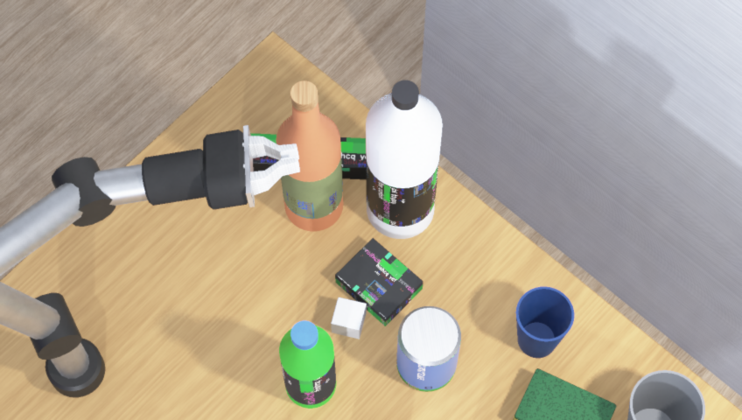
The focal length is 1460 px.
What's the depth to the cup @ (542,320) in m?
Answer: approximately 1.81 meters
Checking: how far is the bottle @ (402,161) from my camera right now in m?
Answer: approximately 1.66 meters
What's the difference between how far the surface at (153,2) is and how far the surface at (407,268) is from the camera in m?
Answer: approximately 1.16 meters
I'd like the distance from the camera to the surface at (431,110). Use m.
Answer: approximately 1.66 meters
What's the distance to the box @ (379,282) from the camera position in m?
Answer: approximately 1.81 meters
nearer the camera? the surface at (228,182) or the surface at (666,199)
Answer: the surface at (228,182)
From this vantage point, how far off is the surface at (73,303) in m?
Answer: approximately 1.83 meters
